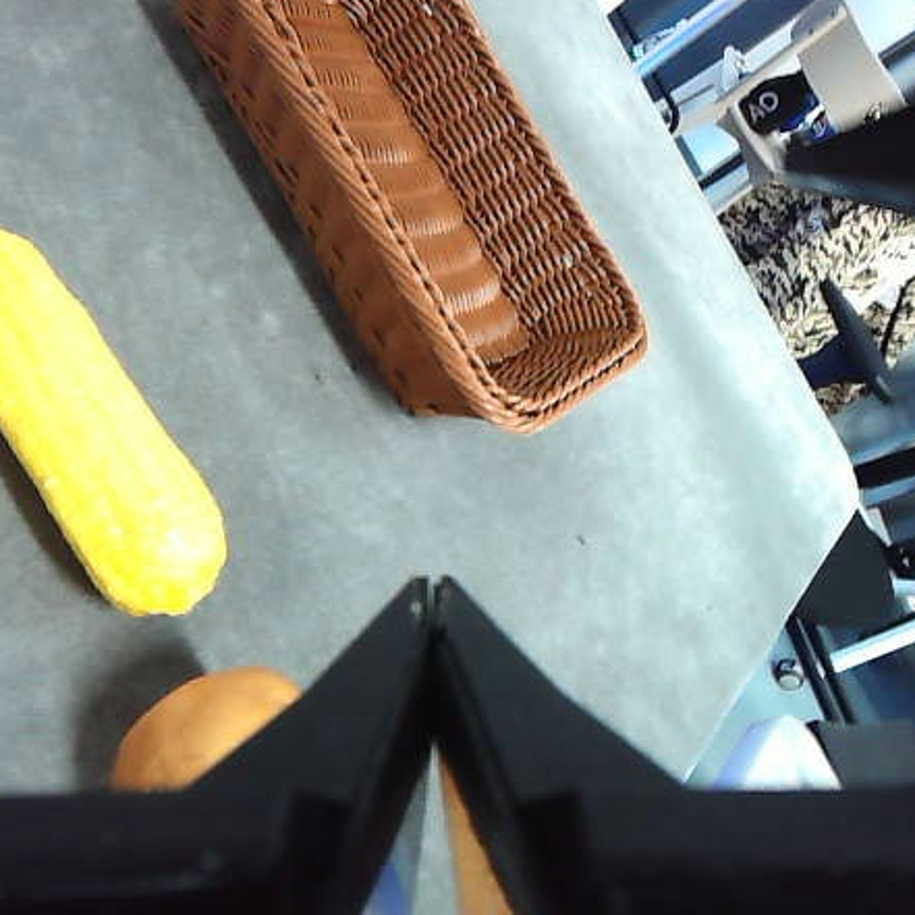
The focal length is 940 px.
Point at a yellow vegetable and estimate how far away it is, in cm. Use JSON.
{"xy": [73, 420], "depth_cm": 26.8}
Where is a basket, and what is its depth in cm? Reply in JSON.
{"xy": [416, 169], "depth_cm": 52.5}
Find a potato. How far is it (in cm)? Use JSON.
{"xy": [198, 731], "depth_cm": 24.1}
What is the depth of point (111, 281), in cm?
34.8
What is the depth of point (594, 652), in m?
0.470
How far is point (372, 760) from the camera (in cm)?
8.4
